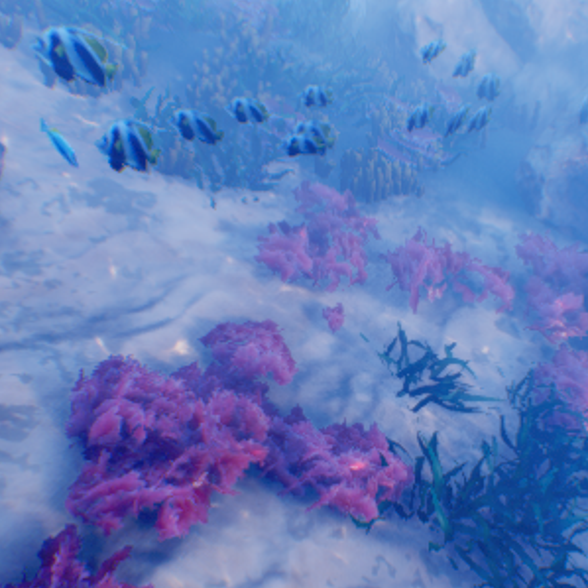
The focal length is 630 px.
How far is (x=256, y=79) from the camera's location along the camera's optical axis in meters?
14.1

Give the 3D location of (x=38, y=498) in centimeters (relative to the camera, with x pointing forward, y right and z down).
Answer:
(557, -212, 177)

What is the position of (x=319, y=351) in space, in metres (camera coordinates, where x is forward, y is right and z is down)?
(9.10, 0.42, 0.86)

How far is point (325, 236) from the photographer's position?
1092cm

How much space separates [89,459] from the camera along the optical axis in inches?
242

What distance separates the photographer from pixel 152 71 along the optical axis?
13.9 metres

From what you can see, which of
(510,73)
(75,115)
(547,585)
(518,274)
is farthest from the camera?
(510,73)

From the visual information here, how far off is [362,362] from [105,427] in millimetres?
4082

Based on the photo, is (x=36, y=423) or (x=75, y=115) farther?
(x=75, y=115)

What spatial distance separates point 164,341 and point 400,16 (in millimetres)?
12001

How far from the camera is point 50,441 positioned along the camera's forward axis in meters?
6.21

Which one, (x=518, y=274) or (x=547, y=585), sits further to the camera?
(x=518, y=274)

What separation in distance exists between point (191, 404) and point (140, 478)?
109 centimetres

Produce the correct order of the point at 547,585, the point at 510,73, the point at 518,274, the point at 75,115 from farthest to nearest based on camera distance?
1. the point at 510,73
2. the point at 75,115
3. the point at 518,274
4. the point at 547,585

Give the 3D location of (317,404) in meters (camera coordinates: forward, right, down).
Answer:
(8.18, 0.35, 1.47)

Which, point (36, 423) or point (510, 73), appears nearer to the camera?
point (36, 423)

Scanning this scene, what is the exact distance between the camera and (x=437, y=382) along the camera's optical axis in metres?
8.72

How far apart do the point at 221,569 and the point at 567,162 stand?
11504 millimetres

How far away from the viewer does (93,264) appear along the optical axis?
9264 millimetres

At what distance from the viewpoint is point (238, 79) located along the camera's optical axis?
13.3 metres

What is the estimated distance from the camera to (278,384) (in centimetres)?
831

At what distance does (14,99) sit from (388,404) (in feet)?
27.3

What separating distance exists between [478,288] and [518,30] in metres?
9.35
